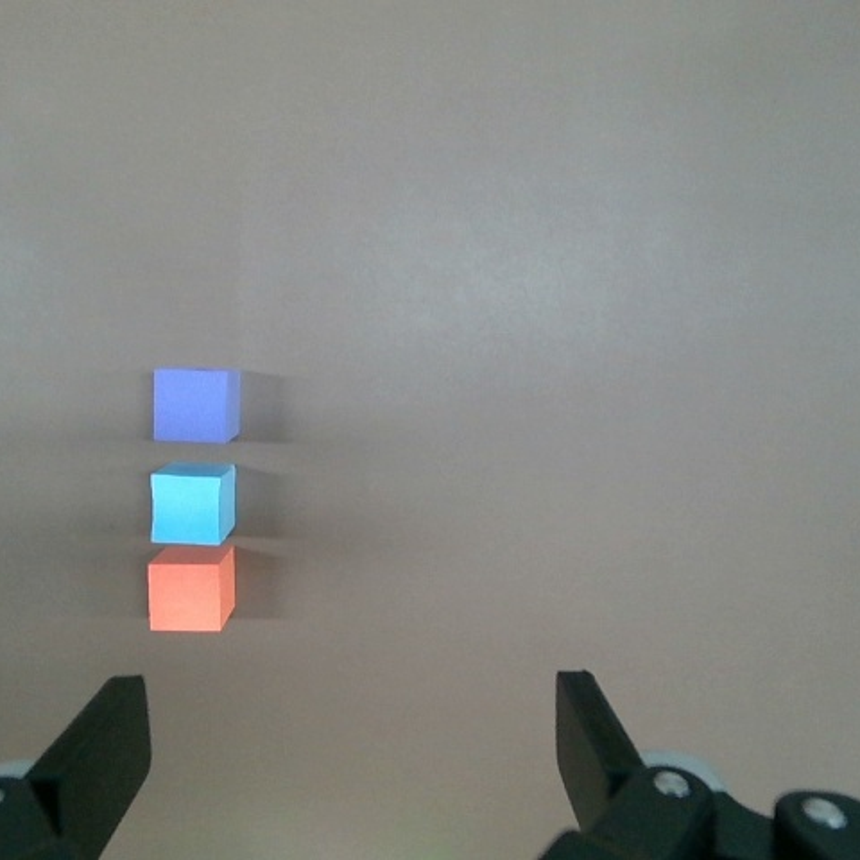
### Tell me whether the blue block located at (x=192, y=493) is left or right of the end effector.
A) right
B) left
B

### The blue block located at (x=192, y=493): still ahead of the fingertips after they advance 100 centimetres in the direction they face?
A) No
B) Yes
A

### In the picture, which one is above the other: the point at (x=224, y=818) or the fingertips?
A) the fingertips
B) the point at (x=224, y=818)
A

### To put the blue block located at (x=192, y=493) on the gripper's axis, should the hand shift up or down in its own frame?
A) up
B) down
B

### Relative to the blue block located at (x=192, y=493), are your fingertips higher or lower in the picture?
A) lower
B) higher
A

